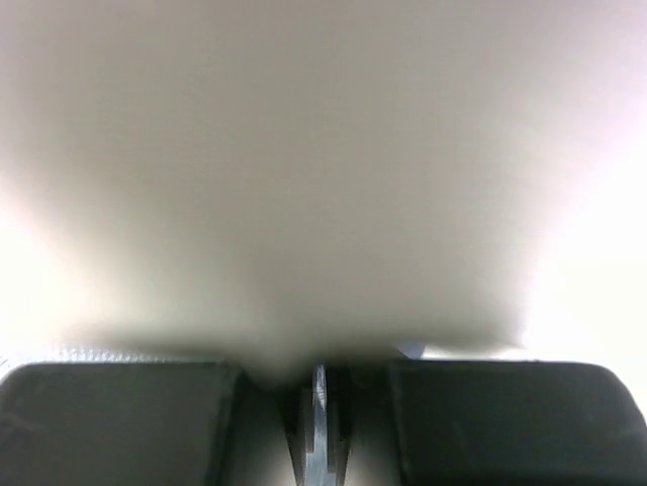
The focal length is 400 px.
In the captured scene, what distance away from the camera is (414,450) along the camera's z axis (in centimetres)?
3.1

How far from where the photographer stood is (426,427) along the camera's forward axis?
3.0 cm

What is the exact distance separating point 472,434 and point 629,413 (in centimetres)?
1.3

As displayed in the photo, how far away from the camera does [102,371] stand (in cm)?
3.4

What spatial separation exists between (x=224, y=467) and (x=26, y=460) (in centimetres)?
1.5

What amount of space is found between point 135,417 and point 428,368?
0.024 metres

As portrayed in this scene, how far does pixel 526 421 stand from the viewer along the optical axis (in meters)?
0.030

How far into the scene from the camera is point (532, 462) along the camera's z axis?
0.029 m

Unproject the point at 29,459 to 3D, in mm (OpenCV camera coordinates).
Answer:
(-22, 15, 29)

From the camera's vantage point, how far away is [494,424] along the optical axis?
3.0cm

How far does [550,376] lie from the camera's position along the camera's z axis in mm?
33

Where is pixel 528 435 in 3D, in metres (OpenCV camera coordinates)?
(0.015, 0.014, 0.030)

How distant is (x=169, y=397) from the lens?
3.2cm

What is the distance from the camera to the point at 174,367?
0.033 m

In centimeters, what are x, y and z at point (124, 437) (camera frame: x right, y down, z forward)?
(-1.5, 1.4, 3.0)
